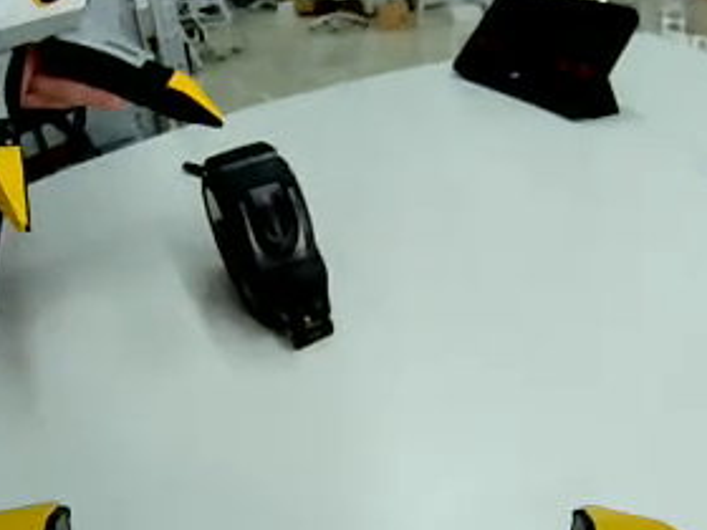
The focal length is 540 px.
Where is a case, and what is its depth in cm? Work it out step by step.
Position in the image: (268, 246)
Edges: (231, 150), (309, 345)
Apparent size = √((309 - 231)² + (345 - 150)²) = 210 px
Actual size ≈ 10.8 cm
Depth = focal length · actual size / apparent size = 540 · 10.8 / 210 = 27.8 cm
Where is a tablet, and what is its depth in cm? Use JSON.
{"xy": [546, 49], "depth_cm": 53.0}
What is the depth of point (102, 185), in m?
0.488
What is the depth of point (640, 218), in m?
0.327
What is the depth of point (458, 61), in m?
0.638
